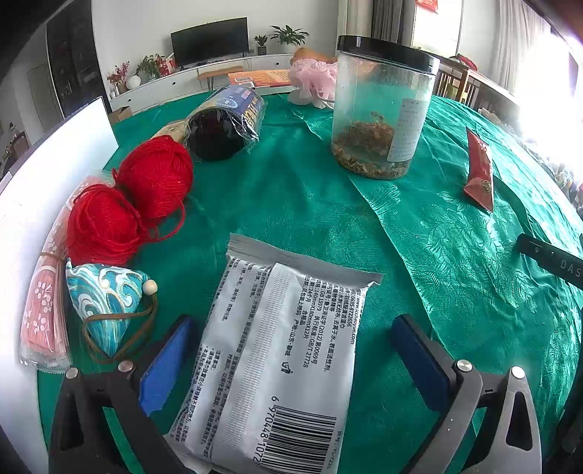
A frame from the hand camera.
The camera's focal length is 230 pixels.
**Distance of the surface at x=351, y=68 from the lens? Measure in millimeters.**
120 mm

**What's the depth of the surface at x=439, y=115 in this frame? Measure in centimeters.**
32.0 cm

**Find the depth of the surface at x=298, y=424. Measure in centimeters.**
5.7 cm

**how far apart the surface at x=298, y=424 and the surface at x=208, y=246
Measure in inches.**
4.2 in

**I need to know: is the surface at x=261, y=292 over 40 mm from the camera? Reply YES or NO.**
YES

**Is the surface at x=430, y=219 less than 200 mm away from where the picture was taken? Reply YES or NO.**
YES

